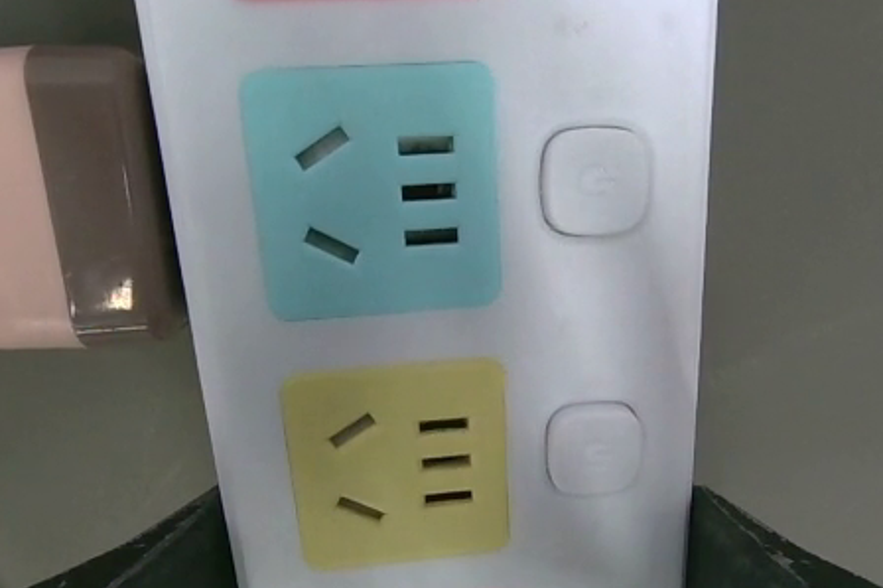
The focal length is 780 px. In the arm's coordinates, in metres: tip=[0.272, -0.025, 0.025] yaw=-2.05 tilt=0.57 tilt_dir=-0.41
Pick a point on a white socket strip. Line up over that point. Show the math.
White socket strip: at (592, 22)
Where the gripper would land: (469, 500)
Error right in the picture ≈ 0.018 m
Error up in the picture ≈ 0.081 m
Picture right, in the arm's axes = (cos(yaw), sin(yaw)) = (cos(-2.05), sin(-2.05)) = (-0.461, -0.887)
Picture up, in the arm's axes = (-sin(yaw), cos(yaw)) = (0.887, -0.461)
Move = error right * picture right + error up * picture up = 0.018 * (-0.461, -0.887) + 0.081 * (0.887, -0.461) = (0.064, -0.053) m
Goal = tip + move = (0.272, -0.025) + (0.064, -0.053) = (0.336, -0.078) m
Length of the move = sqrt(0.064^2 + (-0.053)^2) = 0.083 m
Lined up before the move (within 0.02 m)? 0.083 >= 0.02, so no
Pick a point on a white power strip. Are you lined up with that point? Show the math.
White power strip: at (434, 121)
Where the gripper would land: (469, 500)
Error right in the picture ≈ -0.005 m
Error up in the picture ≈ 0.067 m
Picture right, in the arm's axes = (cos(yaw), sin(yaw)) = (cos(-2.05), sin(-2.05)) = (-0.461, -0.887)
Picture up, in the arm's axes = (-sin(yaw), cos(yaw)) = (0.887, -0.461)
Move = error right * picture right + error up * picture up = -0.005 * (-0.461, -0.887) + 0.067 * (0.887, -0.461) = (0.062, -0.026) m
Goal = tip + move = (0.272, -0.025) + (0.062, -0.026) = (0.334, -0.051) m
Length of the move = sqrt(0.062^2 + (-0.026)^2) = 0.067 m
Lined up (within 0.02 m)? 0.067 >= 0.02, so no
